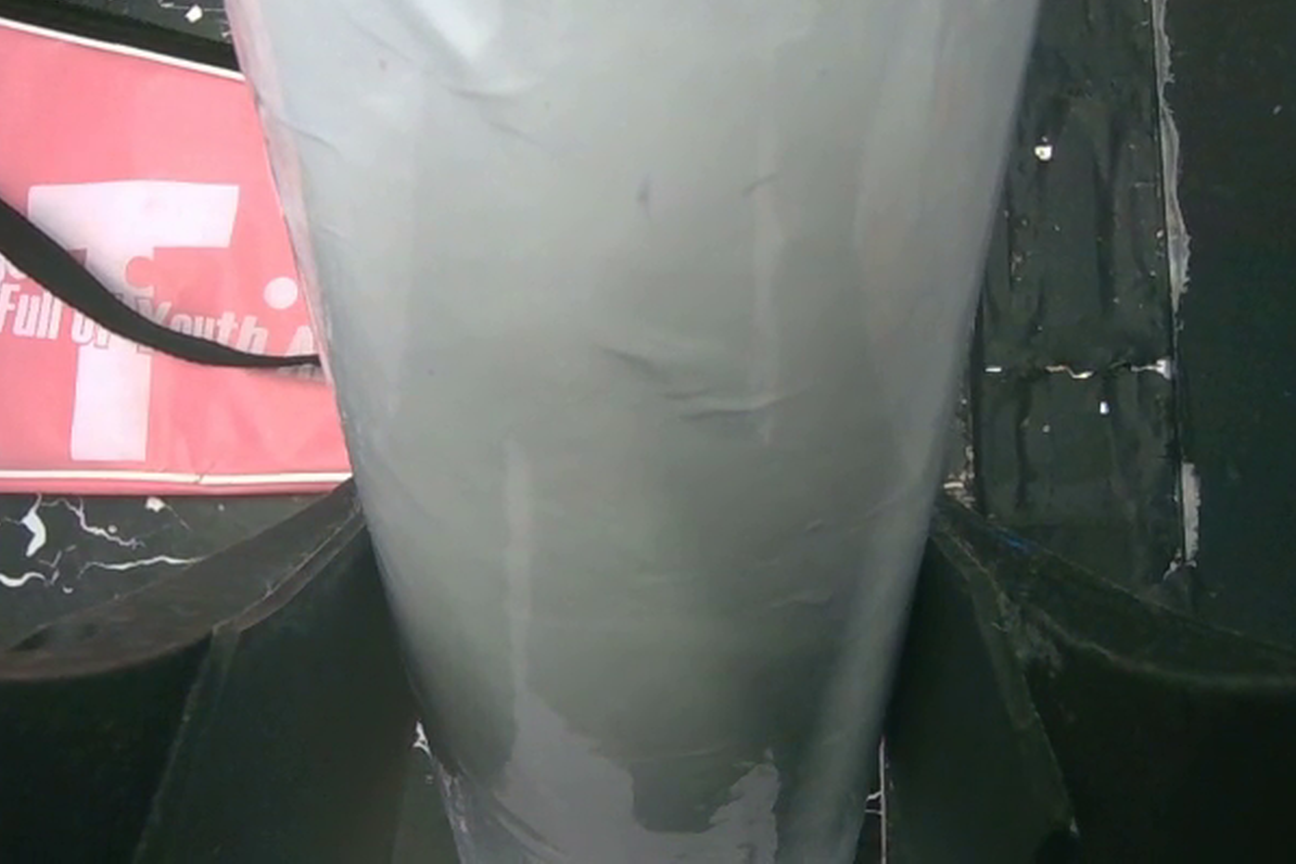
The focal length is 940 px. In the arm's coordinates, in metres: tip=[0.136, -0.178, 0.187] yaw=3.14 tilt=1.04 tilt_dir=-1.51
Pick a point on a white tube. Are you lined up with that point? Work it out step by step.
White tube: pixel (630, 48)
Where the gripper would land, going straight down: (648, 463)
Gap right in the picture: about 0.011 m
Gap up in the picture: about 0.021 m
Picture right, in the arm's axes = (cos(yaw), sin(yaw)) = (cos(3.14), sin(3.14)) = (-1.000, 0.002)
Picture up, in the arm's axes = (-sin(yaw), cos(yaw)) = (-0.002, -1.000)
Move = gap right * picture right + gap up * picture up = 0.011 * (-1.000, 0.002) + 0.021 * (-0.002, -1.000) = (-0.011, -0.021) m
Goal = tip + move = (0.136, -0.178) + (-0.011, -0.021) = (0.125, -0.199) m
Distance to move = sqrt((-0.011)^2 + (-0.021)^2) = 0.024 m
Lined up (within 0.02 m)? 0.024 >= 0.02, so no
